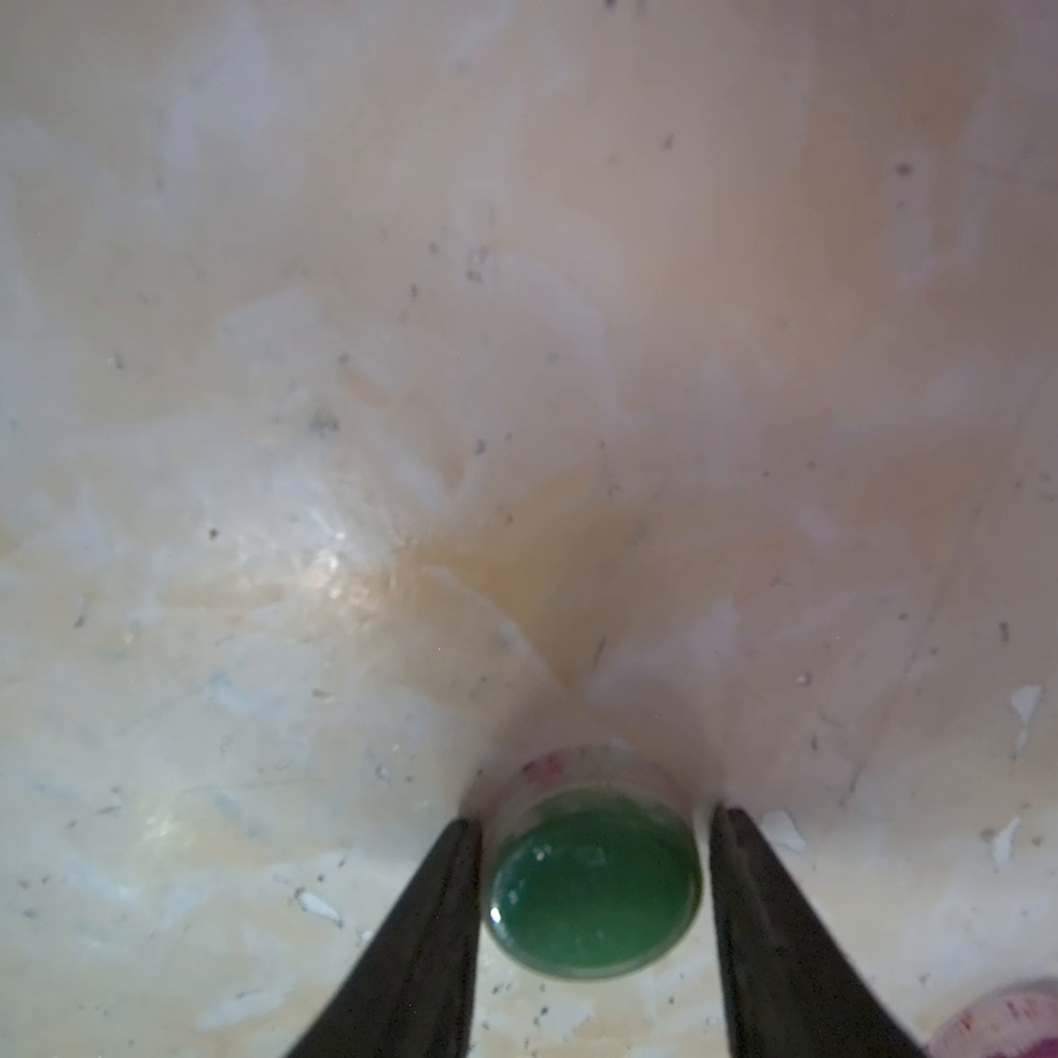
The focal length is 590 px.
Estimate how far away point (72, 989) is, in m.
0.101
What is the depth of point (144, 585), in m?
0.079
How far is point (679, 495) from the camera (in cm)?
7.9
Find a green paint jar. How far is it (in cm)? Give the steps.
Pixel: (593, 868)
Opposite edges: (486, 863), (699, 863)
Span in the image = 699 − 486 = 213 px
Physical span ≈ 3.1 cm
Depth = focal length × physical span ÷ span in the image = 590 × 3.1 ÷ 213 = 8.6 cm
